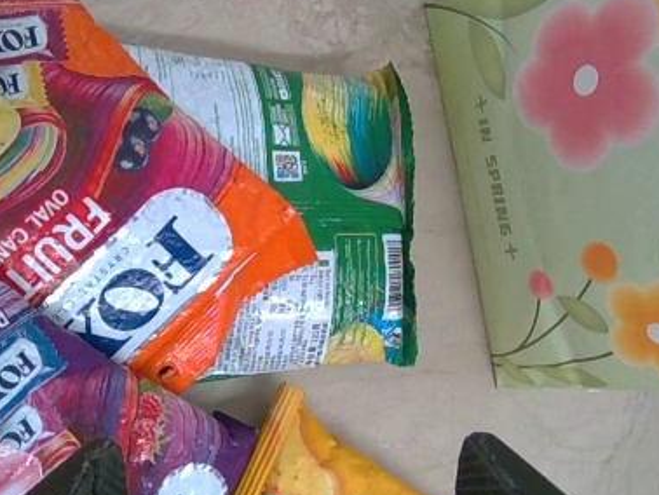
### depth of pixel [579, 375] relative to pixel [54, 436], how much more
Answer in centimeters.
12.9 centimetres

### depth of pixel [544, 417] relative to pixel [4, 117], how much more
Answer in centimeters.
17.5 centimetres

### depth of pixel [260, 349] relative to pixel [175, 241], how much more
Answer in centimeters.
4.2 centimetres

### Depth reading at pixel [178, 473]? Answer in centimeters.
22.2 centimetres

### What distance is there between pixel [175, 241] and pixel [260, 349]? Answer in centimeters.
6.3 centimetres

